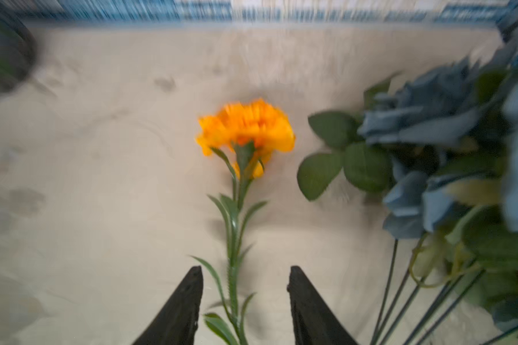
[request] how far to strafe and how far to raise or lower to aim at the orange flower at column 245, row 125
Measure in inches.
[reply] Right 0.1 in and up 2.1 in.
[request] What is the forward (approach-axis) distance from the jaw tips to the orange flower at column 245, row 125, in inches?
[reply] 2.6 in.
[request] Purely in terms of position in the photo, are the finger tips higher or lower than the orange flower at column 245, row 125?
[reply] Lower.
